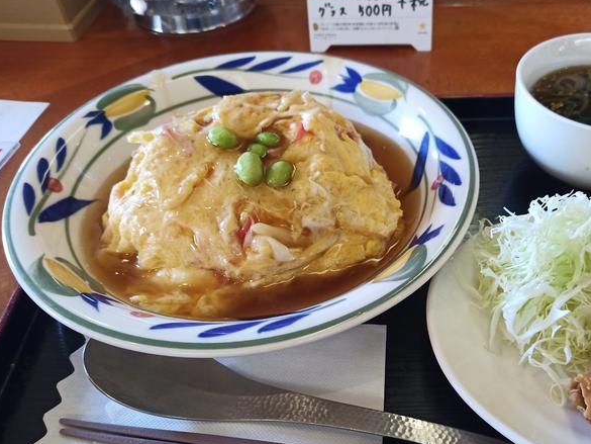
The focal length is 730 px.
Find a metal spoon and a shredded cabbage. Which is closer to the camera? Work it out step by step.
Metal spoon: at (266, 404), depth ≈ 31.1 cm
Shredded cabbage: at (557, 279), depth ≈ 34.7 cm
Depths: 31.1 < 34.7
Answer: metal spoon
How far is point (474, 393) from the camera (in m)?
0.304
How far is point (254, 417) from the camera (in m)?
0.307
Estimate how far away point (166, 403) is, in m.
0.309
